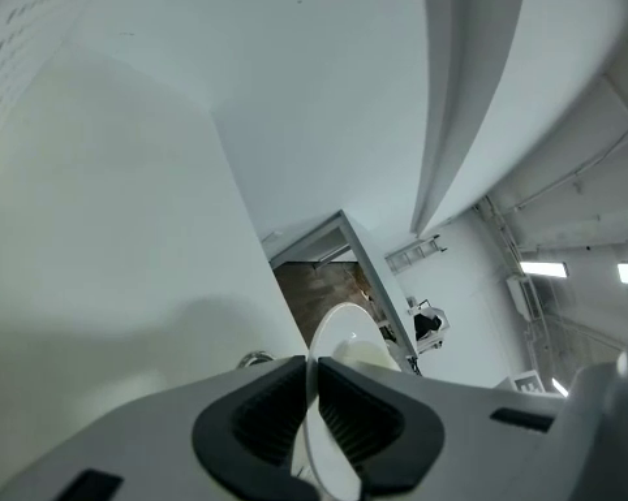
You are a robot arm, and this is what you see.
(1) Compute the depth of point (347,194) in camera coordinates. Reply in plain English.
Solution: In this image, the depth of point (347,194) is roughly 104.6 centimetres.
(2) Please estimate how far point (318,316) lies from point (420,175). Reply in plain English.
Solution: In the real scene, point (318,316) and point (420,175) are separated by 144.3 centimetres, point to point.
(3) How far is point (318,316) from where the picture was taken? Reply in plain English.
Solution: The image puts point (318,316) at a depth of 176.8 centimetres.
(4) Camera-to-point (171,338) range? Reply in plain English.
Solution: Looking through the camera, point (171,338) is about 12.0 centimetres away.
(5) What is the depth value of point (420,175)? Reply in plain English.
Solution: The distance between the lens and point (420,175) is 121.6 centimetres.
